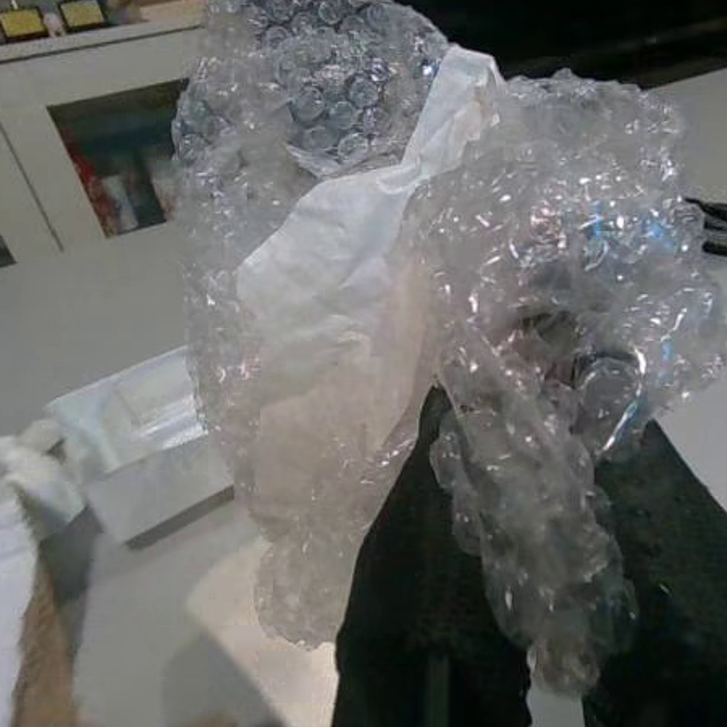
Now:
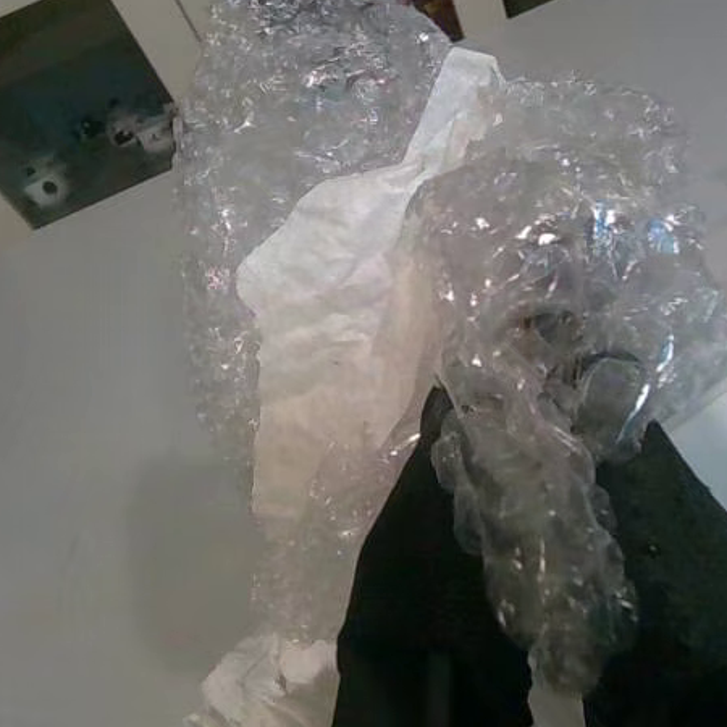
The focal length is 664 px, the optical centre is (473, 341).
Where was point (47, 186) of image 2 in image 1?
out of view
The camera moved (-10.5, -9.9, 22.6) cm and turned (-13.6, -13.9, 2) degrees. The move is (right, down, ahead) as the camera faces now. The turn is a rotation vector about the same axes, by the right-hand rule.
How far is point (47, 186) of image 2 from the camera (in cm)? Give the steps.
Match in image 1: out of view, so can't triangulate
Depth ≈ 87.1 cm
